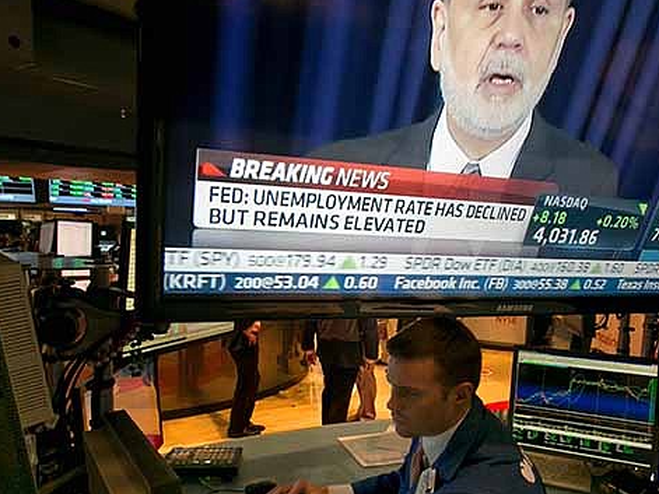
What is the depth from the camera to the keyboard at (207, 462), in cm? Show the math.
Edge pixels: (164, 458), (241, 463)
Actual size parallel to the image plane ≈ 25.0 cm
Apparent size = √((241 − 164)² + (463 − 458)²) = 77 px
Focal length ≈ 520 px
Depth = focal length × actual size ÷ apparent size = 520 × 25.0 ÷ 77 = 168.8 cm
